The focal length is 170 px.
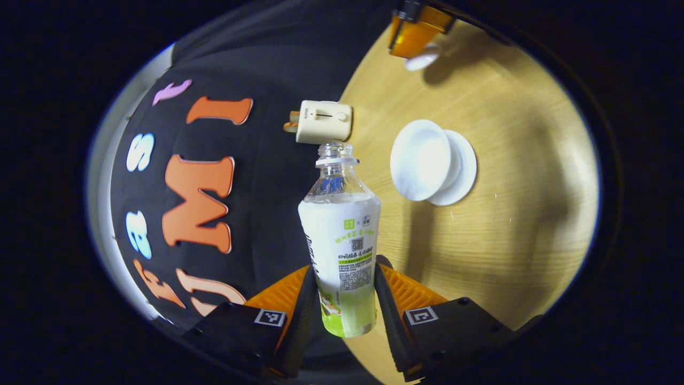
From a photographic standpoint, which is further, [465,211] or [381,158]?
[381,158]

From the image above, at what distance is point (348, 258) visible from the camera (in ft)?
0.342

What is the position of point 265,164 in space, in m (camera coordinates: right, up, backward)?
(-0.287, 0.132, -0.587)

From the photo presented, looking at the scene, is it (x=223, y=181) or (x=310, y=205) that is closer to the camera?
(x=310, y=205)

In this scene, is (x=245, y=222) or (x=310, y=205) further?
(x=245, y=222)

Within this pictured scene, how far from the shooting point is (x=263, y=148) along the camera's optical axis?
1.891ft

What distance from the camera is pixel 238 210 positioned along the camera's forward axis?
1.823 feet

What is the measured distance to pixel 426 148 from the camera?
0.613ft

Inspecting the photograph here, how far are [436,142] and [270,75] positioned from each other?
0.748 m

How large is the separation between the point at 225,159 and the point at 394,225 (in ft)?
2.025

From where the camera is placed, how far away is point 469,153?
0.146m

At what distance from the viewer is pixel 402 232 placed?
0.275 meters

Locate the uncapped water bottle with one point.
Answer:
[341,236]

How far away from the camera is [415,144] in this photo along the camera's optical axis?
7.76 inches

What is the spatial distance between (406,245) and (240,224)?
1.879ft

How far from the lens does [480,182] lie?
0.140 m

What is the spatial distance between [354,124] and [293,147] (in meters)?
0.260

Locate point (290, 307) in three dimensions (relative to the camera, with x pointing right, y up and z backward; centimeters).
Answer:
(-2.9, -7.3, -7.5)
